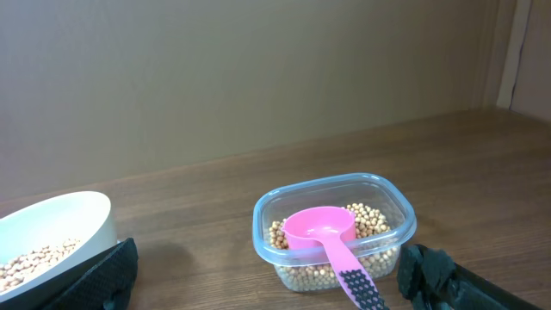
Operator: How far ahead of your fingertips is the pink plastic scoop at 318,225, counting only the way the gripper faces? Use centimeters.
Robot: 18.5 centimeters
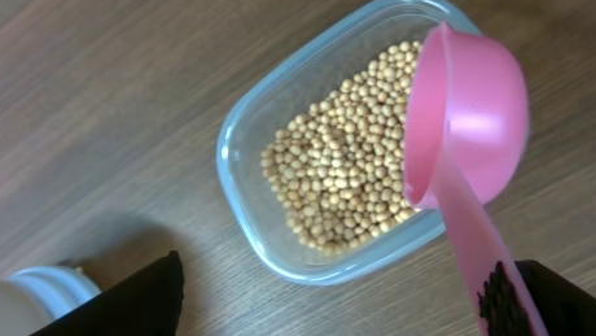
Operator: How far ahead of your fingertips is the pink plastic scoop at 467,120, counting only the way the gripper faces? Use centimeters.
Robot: 8.7 centimeters
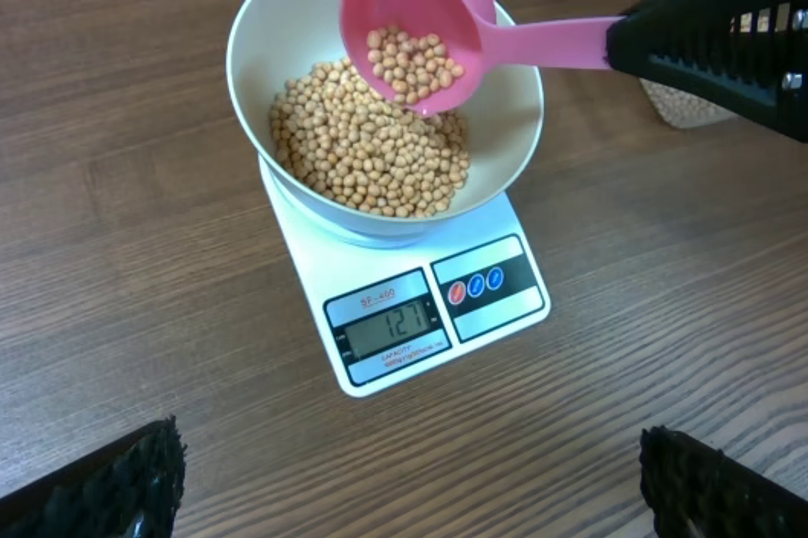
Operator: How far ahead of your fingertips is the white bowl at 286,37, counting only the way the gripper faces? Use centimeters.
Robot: 24.6 centimeters
